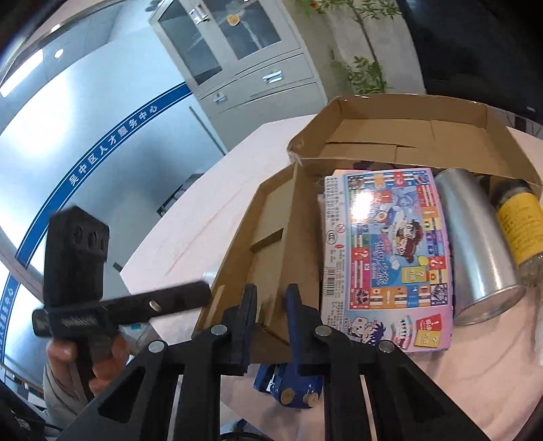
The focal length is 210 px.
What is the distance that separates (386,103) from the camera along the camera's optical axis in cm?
43.5

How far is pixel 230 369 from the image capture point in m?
0.065

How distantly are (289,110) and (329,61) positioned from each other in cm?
33.5

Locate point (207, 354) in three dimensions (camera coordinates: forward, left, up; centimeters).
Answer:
(6.4, 2.3, -4.2)

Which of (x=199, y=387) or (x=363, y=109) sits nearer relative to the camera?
(x=199, y=387)

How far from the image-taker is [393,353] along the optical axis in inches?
2.38

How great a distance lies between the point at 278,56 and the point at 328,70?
23.6 cm

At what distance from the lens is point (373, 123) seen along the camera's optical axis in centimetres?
47.5

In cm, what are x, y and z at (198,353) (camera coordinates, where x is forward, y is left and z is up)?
(6.4, 2.6, -4.2)

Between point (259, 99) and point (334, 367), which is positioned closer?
point (334, 367)

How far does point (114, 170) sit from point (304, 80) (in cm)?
154.1

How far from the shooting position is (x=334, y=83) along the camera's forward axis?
2.543 ft

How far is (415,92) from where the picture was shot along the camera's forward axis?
2.336 feet

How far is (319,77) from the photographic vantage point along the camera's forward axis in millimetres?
680

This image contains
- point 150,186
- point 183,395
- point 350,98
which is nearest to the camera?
point 183,395

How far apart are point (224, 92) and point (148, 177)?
1.030 m

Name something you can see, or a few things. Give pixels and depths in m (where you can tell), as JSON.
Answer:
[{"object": "brown cardboard box lid", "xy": [267, 250]}, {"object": "blue stapler", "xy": [289, 386]}, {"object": "yellow-labelled bottle", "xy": [519, 216]}, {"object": "colourful game box", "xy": [386, 258]}, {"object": "open cardboard box", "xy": [408, 136]}, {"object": "grey cabinet", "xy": [244, 57], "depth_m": 0.725}]

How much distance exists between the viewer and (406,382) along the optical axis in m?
0.048
